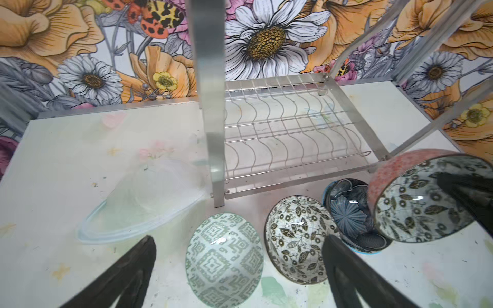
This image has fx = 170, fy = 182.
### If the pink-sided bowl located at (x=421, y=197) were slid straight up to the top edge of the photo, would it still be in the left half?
no

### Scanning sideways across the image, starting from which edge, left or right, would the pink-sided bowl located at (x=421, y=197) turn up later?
left

